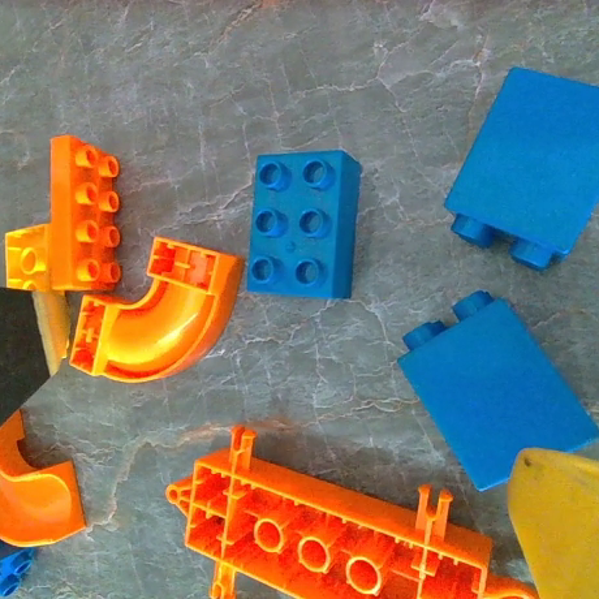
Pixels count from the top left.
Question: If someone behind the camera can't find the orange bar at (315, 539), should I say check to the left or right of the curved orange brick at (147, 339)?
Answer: Right

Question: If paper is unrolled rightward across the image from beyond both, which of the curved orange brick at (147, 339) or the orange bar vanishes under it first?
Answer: The curved orange brick

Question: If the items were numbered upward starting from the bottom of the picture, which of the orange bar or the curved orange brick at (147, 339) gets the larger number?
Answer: The curved orange brick

